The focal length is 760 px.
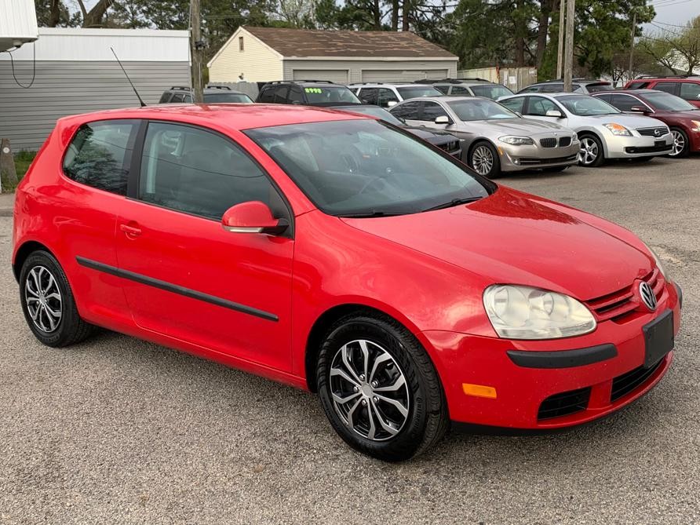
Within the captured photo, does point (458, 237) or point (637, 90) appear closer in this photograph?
point (458, 237)

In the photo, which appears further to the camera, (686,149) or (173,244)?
(686,149)

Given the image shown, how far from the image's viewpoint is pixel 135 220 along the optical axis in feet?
13.8

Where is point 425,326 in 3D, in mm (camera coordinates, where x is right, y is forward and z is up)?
(305, 3068, -259)

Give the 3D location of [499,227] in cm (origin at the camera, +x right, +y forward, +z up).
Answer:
(71, 363, 17)

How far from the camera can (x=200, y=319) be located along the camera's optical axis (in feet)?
13.0

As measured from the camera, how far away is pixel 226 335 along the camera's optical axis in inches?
152

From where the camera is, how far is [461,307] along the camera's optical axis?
305 centimetres

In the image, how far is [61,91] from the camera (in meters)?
20.2

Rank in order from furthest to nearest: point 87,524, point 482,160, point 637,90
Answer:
point 637,90 > point 482,160 > point 87,524

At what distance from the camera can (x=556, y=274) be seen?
3.19 metres

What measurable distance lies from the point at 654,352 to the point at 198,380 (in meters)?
2.47

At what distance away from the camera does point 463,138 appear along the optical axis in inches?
539

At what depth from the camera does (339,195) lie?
3.77 metres

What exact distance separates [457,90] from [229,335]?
18.5 metres

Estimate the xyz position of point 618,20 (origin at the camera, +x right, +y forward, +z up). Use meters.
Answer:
(16.15, 45.78, 14.52)

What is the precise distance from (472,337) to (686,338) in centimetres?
242

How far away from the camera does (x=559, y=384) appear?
3000 mm

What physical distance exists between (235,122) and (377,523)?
2.27m

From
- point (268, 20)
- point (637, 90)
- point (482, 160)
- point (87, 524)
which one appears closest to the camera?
point (87, 524)

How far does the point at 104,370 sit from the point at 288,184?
5.97 ft

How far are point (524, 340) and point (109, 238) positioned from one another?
2.50 m

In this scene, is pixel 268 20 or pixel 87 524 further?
pixel 268 20
